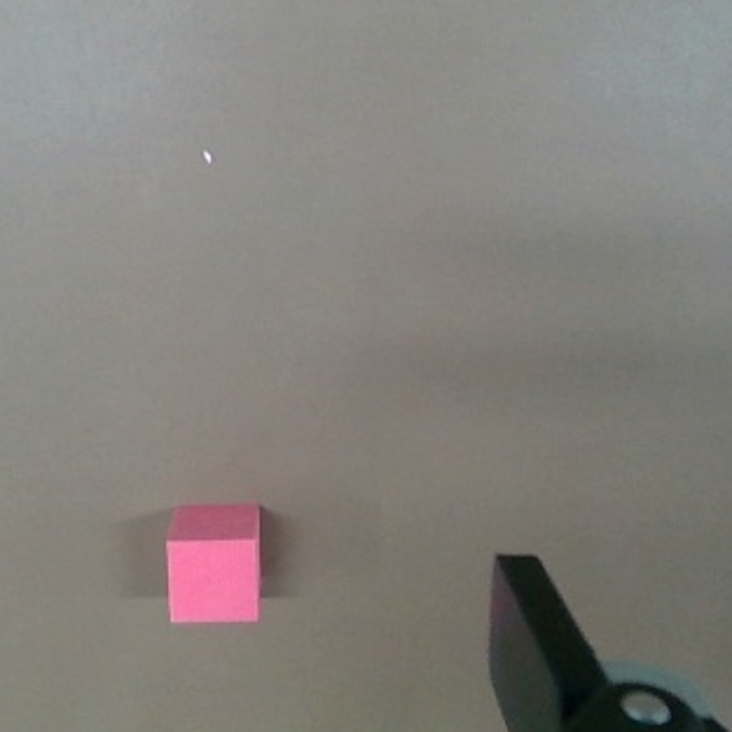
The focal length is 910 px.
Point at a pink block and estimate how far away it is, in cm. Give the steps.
Pixel: (211, 539)
Edges: (212, 506), (212, 620)
Apparent size = 620 - 506 = 114 px
Actual size ≈ 7.7 cm
Depth = focal length × actual size / apparent size = 910 × 7.7 / 114 = 61.5 cm
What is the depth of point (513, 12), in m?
0.61
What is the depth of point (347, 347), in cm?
64.6
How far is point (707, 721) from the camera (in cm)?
10.5
